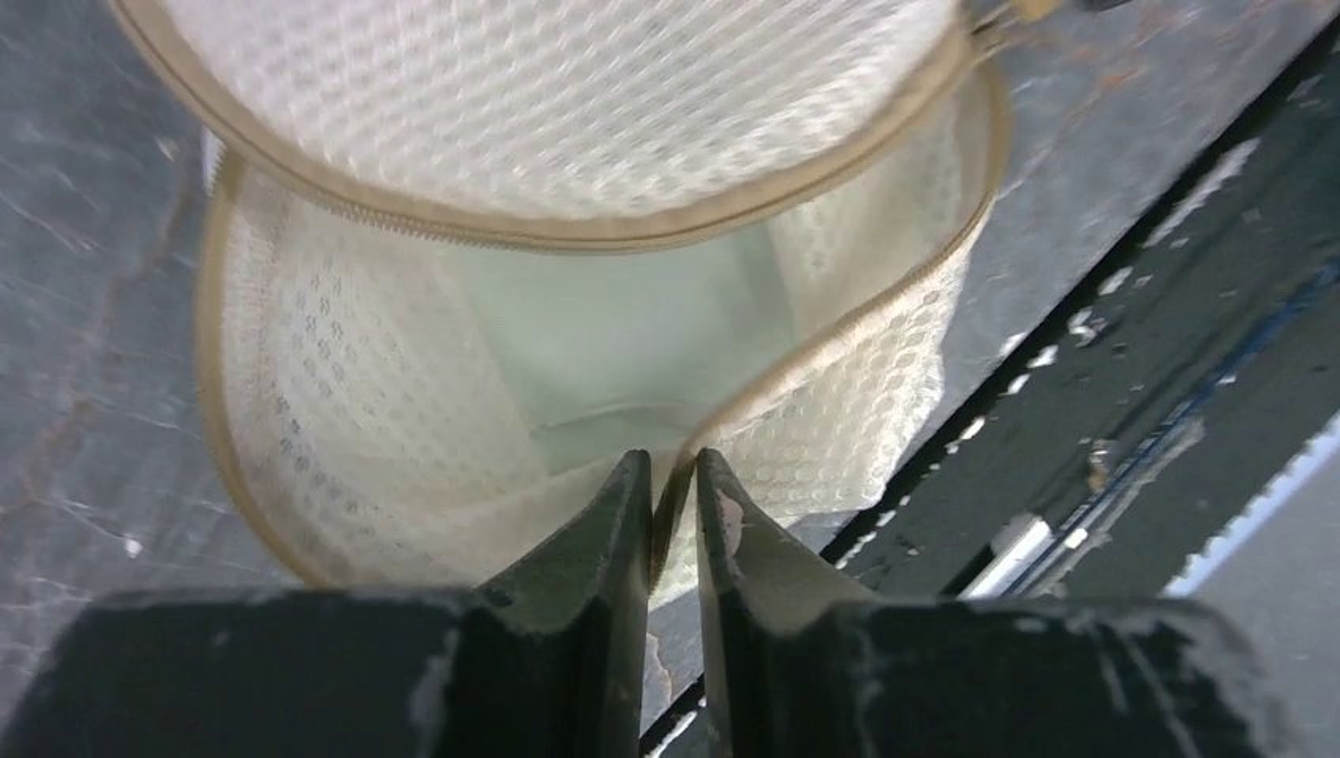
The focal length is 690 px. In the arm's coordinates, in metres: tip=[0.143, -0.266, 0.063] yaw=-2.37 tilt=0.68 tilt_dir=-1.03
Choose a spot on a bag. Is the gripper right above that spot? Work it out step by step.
Bag: at (598, 220)
Going straight down, the gripper lands at: (644, 414)
Offset right in the image ≈ -0.016 m
Offset up in the image ≈ 0.052 m
Image right, in the arm's axes = (cos(yaw), sin(yaw)) = (cos(-2.37), sin(-2.37)) = (-0.717, -0.697)
Image up, in the arm's axes = (-sin(yaw), cos(yaw)) = (0.697, -0.717)
Move = offset right × image right + offset up × image up = -0.016 × (-0.717, -0.697) + 0.052 × (0.697, -0.717) = (0.048, -0.026) m
Goal = tip + move = (0.143, -0.266) + (0.048, -0.026) = (0.191, -0.292) m
Distance to move = √(0.048² + (-0.026)²) = 0.055 m
Lined up (within 0.02 m)? 0.055 ≥ 0.02, so no
